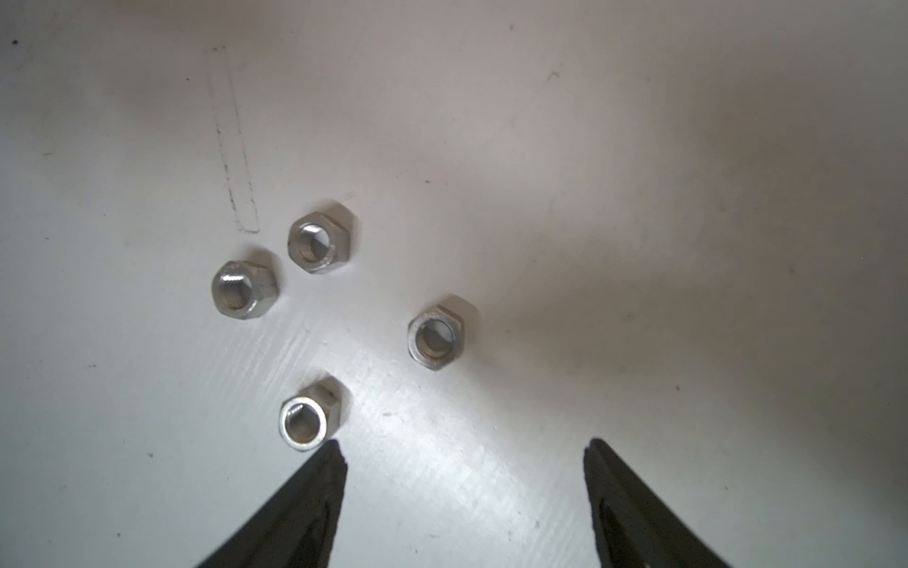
- Let me know whether the silver nut located at (319,239) exceeds 1 cm in width. Reply YES or NO.
- YES
